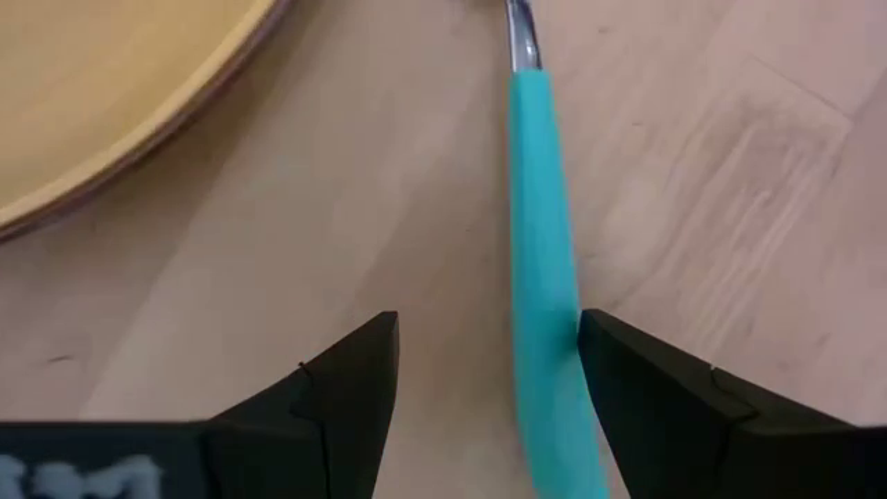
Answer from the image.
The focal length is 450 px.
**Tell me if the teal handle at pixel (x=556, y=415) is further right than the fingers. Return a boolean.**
true

